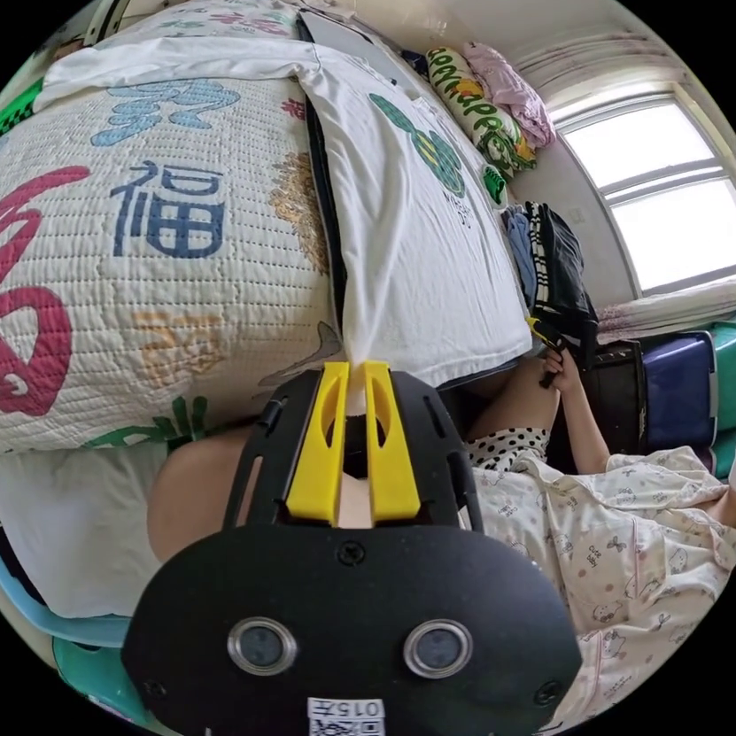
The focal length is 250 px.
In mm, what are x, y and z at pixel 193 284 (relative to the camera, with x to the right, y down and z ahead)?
(-152, -72, 177)

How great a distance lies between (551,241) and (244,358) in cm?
125.8

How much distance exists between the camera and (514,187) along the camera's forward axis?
72.06 inches

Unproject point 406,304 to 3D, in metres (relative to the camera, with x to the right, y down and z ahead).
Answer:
(0.055, -0.090, 0.342)

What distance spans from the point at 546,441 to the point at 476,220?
0.797 m

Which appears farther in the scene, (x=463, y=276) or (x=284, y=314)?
(x=463, y=276)

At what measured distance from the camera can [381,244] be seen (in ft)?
1.063

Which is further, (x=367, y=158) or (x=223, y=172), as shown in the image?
(x=367, y=158)

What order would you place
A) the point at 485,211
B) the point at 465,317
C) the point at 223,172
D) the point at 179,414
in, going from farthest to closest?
the point at 485,211 > the point at 465,317 > the point at 179,414 > the point at 223,172

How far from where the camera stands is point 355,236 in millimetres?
291

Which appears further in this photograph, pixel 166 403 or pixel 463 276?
pixel 463 276

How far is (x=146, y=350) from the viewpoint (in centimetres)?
16.6

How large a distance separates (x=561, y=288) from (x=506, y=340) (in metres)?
0.607

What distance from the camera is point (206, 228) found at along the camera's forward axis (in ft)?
0.588

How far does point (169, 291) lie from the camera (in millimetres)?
164

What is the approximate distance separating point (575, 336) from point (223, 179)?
1211 mm

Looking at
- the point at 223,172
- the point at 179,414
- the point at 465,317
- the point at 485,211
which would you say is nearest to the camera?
the point at 223,172

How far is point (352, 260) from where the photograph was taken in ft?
0.912

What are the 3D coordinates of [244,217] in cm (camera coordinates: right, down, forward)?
(-12.6, -15.4, 20.7)

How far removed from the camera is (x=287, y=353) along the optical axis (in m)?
0.286

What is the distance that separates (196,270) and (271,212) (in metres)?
0.113

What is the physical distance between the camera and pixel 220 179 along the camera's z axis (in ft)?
0.633

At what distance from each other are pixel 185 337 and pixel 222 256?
8.2cm
